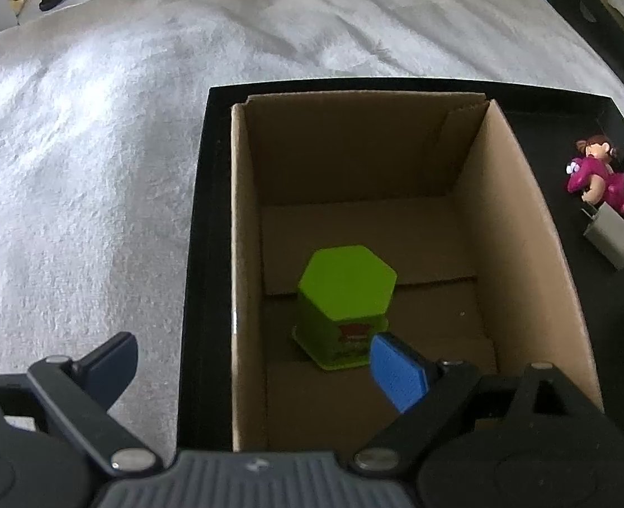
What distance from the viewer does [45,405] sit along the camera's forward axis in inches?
2.71

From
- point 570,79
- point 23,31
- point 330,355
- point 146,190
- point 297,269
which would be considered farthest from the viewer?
point 23,31

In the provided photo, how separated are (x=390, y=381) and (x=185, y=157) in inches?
10.42

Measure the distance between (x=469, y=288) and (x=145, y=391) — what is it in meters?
0.22

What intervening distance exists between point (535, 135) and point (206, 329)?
33.3cm

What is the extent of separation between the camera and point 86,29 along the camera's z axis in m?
0.47

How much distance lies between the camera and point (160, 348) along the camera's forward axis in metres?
0.24

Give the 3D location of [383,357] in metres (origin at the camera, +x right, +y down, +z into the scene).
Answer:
(0.023, 0.032, 0.128)

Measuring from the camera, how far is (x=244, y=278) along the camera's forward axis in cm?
16.3

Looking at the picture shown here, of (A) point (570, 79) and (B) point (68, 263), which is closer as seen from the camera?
(B) point (68, 263)

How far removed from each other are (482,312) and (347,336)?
0.10 m

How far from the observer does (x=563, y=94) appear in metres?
0.34

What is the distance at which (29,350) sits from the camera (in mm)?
236

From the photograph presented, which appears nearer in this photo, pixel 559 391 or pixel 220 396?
pixel 559 391

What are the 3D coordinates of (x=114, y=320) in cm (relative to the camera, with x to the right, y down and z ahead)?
(-12.8, 4.5, 24.8)

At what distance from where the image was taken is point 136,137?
0.33 meters

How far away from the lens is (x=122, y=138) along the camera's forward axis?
1.087ft

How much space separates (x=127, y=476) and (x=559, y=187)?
37.0 cm

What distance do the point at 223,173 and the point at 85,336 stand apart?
15.5 cm

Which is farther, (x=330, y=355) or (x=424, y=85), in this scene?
(x=424, y=85)

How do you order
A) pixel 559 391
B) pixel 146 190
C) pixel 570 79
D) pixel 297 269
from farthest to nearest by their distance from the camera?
pixel 570 79, pixel 146 190, pixel 297 269, pixel 559 391

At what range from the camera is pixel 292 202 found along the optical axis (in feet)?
0.93

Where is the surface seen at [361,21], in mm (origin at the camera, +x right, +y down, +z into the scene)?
(69, -282, 453)
